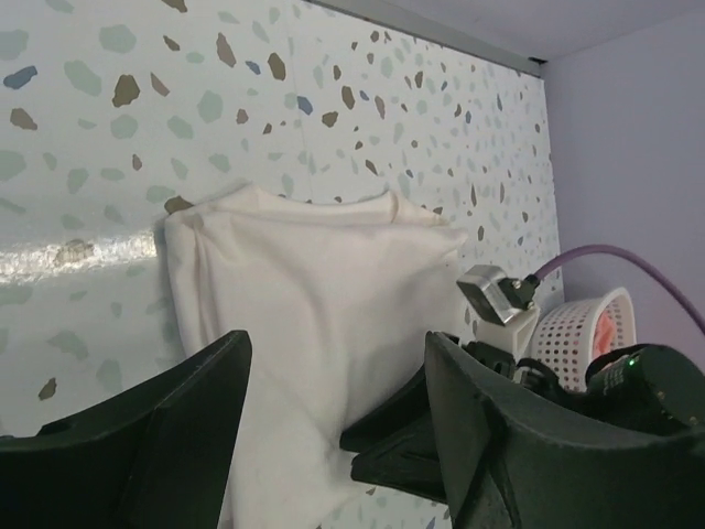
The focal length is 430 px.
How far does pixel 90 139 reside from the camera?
0.220 metres

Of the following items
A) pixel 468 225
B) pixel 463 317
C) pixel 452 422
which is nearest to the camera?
pixel 452 422

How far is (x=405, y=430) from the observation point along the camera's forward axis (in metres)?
0.282

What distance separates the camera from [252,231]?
0.277 m

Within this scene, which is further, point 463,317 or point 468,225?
point 468,225

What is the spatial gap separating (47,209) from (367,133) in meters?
0.245

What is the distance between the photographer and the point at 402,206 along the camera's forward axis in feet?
1.309

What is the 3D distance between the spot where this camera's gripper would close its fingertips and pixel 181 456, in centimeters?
6.8

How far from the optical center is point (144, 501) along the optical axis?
74 millimetres

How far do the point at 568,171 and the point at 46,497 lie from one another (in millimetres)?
785

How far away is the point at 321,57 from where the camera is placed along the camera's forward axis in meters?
0.337

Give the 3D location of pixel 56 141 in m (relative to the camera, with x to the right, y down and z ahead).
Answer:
(-0.150, -0.062, 0.210)

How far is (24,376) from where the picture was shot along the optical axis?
0.199 m

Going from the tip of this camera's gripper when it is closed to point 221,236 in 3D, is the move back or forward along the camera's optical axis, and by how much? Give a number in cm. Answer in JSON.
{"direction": "forward", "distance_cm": 11.6}

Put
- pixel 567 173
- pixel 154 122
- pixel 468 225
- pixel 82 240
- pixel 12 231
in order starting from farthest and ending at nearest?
pixel 567 173 → pixel 468 225 → pixel 154 122 → pixel 82 240 → pixel 12 231

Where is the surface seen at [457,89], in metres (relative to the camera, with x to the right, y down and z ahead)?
(0.110, -0.201, 0.481)

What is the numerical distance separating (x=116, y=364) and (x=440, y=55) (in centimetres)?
42.2

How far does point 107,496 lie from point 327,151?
0.304m

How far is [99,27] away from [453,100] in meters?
0.353

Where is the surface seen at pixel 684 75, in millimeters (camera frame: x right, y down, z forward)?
(450, -266, 588)

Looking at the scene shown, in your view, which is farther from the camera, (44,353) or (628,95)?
(628,95)

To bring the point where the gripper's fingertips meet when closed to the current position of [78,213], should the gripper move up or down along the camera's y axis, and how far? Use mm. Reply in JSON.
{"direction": "up", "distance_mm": 52}

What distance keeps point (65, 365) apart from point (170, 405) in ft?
0.551

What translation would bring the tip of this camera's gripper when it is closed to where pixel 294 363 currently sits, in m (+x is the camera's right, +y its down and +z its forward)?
(-0.037, 0.041, 0.149)

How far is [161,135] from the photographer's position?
247 mm

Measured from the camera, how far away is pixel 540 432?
66mm

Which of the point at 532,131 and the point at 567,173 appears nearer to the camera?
the point at 532,131
